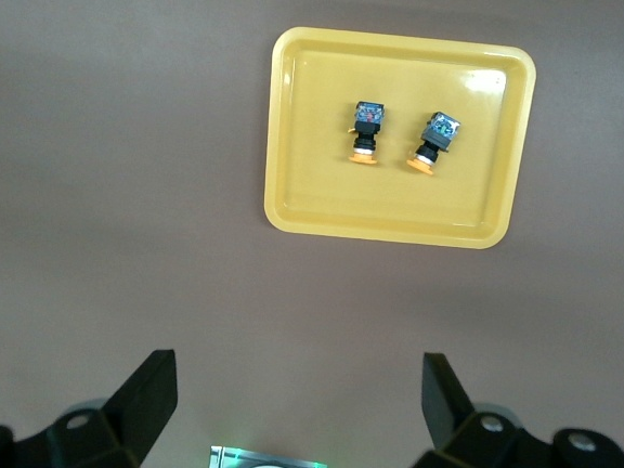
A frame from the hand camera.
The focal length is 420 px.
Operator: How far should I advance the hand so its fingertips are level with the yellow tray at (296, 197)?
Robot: 17.3 in
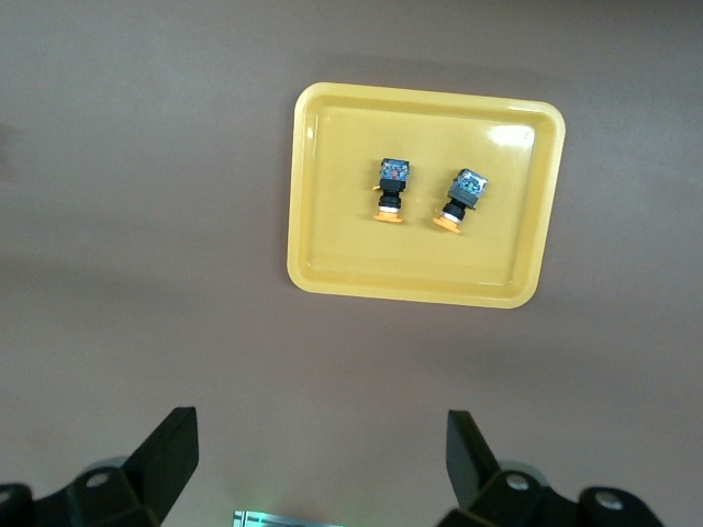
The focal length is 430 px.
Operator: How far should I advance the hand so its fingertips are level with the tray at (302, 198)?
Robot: 16.0 in
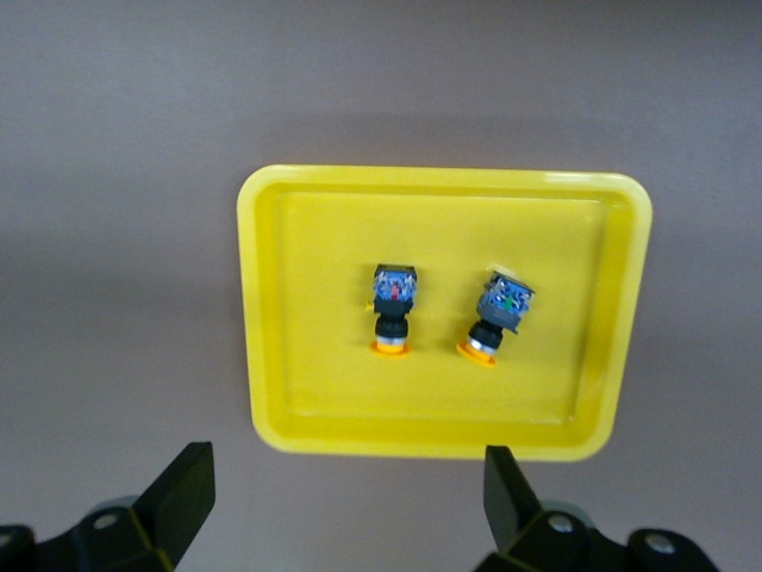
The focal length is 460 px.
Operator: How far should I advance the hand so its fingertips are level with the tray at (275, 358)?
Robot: 10.5 in
